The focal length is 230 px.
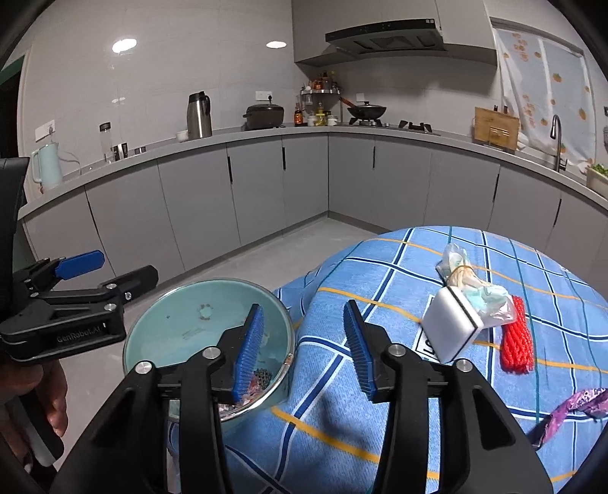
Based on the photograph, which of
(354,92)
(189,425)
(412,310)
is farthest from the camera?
(354,92)

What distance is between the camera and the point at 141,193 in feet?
2.963

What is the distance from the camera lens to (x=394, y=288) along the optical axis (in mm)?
273

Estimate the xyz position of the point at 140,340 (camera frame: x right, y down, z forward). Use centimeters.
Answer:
(-21.5, 12.2, 24.2)

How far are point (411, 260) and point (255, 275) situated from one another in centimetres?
111.0

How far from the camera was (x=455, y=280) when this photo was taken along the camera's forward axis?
23.9 cm

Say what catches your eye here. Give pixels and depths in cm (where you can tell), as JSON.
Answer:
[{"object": "red mesh net", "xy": [517, 334]}, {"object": "bowl", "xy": [171, 322], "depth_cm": 30.8}, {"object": "bare blue checked cloth", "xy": [380, 273], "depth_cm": 29.7}, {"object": "rubber band", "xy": [461, 266]}, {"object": "purple foil wrapper", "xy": [574, 406]}]

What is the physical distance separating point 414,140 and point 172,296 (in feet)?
4.710

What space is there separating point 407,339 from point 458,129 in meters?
1.860

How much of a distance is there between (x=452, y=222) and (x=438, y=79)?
1183mm

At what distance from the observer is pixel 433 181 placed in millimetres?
1208

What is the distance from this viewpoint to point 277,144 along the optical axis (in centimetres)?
136.4

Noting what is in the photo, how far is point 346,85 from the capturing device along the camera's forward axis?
6.001 ft

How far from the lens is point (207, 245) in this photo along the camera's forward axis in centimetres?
128.6

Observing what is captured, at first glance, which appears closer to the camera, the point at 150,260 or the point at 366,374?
the point at 366,374

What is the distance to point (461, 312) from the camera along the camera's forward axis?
0.556 ft

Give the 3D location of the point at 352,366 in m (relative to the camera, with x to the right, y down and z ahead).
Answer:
(0.045, 0.102, 0.182)

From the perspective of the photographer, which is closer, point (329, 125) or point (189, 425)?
point (189, 425)
